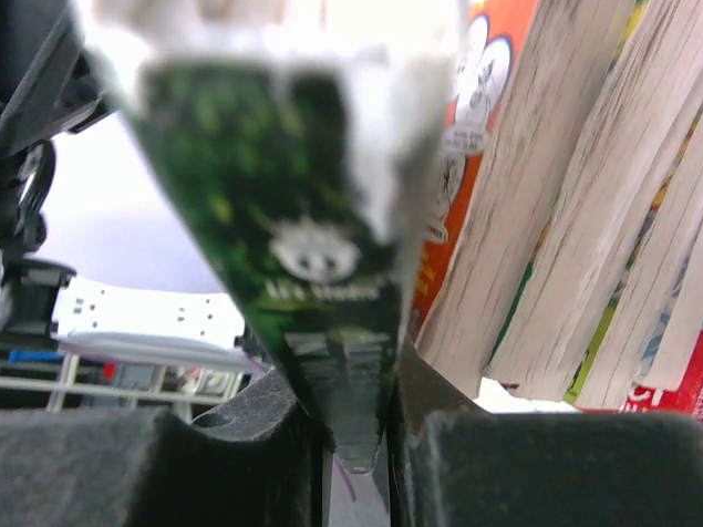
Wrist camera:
Hey, which is nearer the camera, the point at <690, 338> or the point at <484, 82>? Answer: The point at <484, 82>
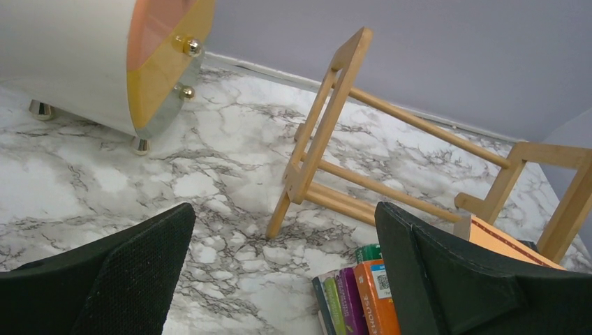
Hey, which is nearer the camera, the point at <239, 257> or the point at <382, 130>? Answer: The point at <239, 257>
